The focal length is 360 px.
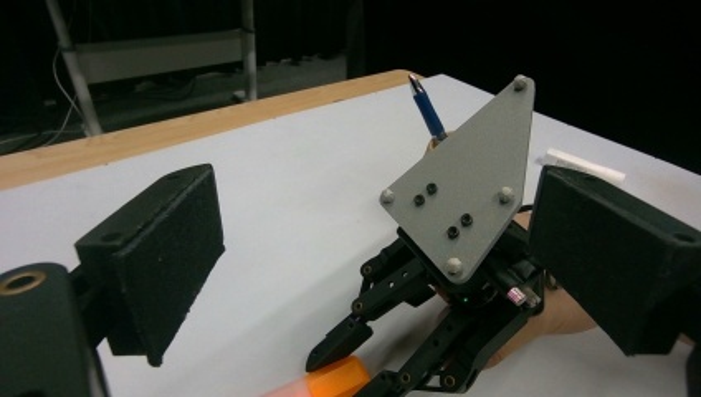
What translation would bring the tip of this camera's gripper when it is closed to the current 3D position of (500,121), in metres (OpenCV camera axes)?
(0.054, -0.035, 0.040)

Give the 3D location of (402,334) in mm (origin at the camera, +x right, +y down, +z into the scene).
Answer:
(36, 94, 247)

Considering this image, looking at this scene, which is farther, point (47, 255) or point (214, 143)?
point (214, 143)

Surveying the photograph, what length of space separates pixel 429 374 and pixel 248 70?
6.155 feet

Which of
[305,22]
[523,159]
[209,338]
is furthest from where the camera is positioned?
[305,22]

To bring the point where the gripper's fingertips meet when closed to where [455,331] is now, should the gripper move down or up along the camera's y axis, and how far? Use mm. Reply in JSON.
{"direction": "down", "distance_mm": 63}

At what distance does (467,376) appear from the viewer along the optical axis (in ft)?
0.547

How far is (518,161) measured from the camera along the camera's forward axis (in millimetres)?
144

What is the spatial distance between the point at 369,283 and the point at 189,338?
4.69 inches

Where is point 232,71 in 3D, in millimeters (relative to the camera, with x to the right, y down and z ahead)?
(-754, -812, 2288)

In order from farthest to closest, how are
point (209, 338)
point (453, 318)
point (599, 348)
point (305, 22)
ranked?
1. point (305, 22)
2. point (599, 348)
3. point (209, 338)
4. point (453, 318)

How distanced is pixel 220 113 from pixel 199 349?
0.372 m

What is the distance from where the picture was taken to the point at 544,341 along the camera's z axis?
0.256 metres

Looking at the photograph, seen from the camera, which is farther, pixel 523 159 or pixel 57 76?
pixel 57 76

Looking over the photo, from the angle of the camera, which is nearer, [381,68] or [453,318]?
[453,318]

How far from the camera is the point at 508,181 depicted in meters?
0.142

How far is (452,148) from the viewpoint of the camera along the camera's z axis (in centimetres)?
15.5

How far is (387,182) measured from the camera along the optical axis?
39.1 cm

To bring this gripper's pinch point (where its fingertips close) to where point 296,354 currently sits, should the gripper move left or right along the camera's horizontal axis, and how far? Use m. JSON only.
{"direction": "left", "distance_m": 0.044}

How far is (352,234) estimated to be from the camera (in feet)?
1.056

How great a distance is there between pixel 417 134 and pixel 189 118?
12.27 inches

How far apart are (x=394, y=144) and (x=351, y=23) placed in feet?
4.211

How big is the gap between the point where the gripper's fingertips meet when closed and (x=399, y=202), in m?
0.046

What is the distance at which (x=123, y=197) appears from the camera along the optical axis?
0.319 metres

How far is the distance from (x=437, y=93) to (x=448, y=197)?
519mm

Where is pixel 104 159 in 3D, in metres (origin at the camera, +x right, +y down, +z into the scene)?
(-0.268, -0.043, 0.389)

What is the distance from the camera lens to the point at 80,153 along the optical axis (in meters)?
0.393
